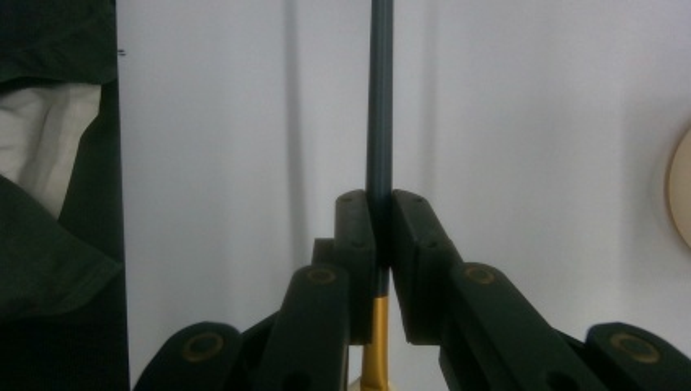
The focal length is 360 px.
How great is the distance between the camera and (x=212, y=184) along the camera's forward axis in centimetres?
17.0

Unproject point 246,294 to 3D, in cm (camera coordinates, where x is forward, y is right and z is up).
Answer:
(17.7, -4.9, -5.0)

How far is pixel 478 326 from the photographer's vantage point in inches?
2.14

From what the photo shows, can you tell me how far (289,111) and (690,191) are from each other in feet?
0.695

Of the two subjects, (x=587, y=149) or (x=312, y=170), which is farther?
(x=587, y=149)

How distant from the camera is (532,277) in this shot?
0.202 meters

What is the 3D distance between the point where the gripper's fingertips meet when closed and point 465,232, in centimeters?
9.9

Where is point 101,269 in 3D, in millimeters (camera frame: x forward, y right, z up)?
(226, -156, -48)

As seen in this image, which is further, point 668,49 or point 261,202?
point 668,49

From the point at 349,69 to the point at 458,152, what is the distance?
72 millimetres

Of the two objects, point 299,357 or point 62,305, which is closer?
point 299,357

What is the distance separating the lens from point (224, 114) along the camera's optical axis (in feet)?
0.552

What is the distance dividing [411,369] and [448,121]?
0.136 meters

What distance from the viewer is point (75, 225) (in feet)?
0.712

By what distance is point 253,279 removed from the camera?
6.97 inches

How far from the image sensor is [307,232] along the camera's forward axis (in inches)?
7.05

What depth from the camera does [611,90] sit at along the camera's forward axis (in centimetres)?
20.0

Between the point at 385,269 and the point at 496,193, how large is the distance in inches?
4.85

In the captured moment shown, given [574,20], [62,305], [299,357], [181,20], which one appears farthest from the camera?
[62,305]

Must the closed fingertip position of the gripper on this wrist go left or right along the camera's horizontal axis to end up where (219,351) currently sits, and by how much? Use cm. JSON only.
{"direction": "left", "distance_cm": 2.7}

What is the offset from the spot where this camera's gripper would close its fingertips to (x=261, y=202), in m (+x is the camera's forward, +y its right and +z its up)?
(0.062, -0.050, 0.003)

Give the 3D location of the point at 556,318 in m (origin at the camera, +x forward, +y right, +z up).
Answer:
(0.207, 0.124, -0.073)

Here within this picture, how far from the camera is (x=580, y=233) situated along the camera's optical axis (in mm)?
205

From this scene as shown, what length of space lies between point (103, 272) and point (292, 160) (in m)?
0.155

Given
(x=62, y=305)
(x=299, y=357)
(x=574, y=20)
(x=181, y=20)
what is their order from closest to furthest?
(x=299, y=357), (x=181, y=20), (x=574, y=20), (x=62, y=305)

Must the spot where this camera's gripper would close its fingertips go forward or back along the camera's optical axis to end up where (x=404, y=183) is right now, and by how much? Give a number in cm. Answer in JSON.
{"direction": "forward", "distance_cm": 7.3}
